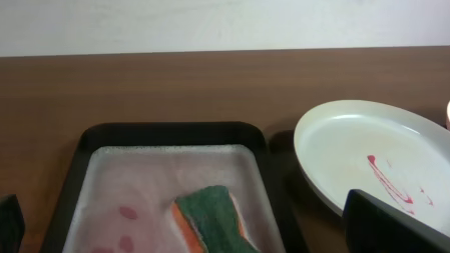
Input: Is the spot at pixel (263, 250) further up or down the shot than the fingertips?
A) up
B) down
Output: B
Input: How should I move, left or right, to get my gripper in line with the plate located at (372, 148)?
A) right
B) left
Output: A
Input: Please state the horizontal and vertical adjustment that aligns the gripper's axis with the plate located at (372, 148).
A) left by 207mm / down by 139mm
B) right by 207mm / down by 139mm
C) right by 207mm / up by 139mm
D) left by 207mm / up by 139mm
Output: B
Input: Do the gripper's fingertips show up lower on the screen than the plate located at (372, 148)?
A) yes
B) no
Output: A
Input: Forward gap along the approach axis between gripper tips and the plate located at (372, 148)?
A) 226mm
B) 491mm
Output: A
